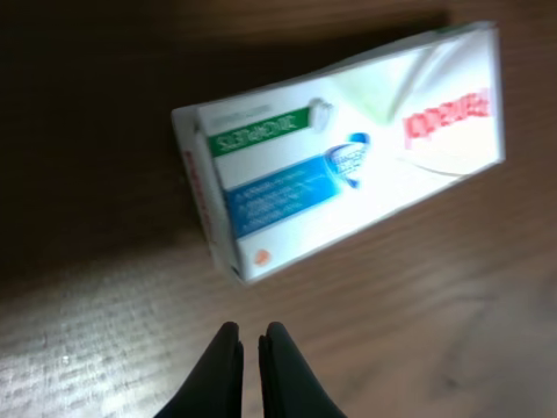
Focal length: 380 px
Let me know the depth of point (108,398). about 11.7 cm
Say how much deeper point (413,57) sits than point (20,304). about 2.1 cm
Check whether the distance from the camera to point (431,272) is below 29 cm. yep
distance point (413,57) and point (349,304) about 10.0 cm
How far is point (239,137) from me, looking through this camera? about 9.7 cm
